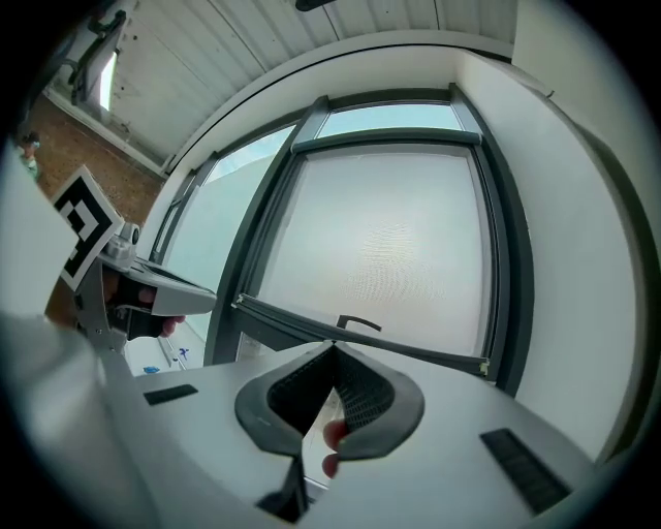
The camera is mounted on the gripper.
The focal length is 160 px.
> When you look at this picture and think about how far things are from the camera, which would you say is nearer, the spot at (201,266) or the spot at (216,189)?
The spot at (201,266)
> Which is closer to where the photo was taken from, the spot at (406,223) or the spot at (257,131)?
The spot at (406,223)
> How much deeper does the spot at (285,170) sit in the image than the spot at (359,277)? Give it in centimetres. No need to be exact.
Roughly 18 centimeters
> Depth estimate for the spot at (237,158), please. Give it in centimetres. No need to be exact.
Roughly 122 centimeters
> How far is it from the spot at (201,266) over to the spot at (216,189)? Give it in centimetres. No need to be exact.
Roughly 75 centimeters
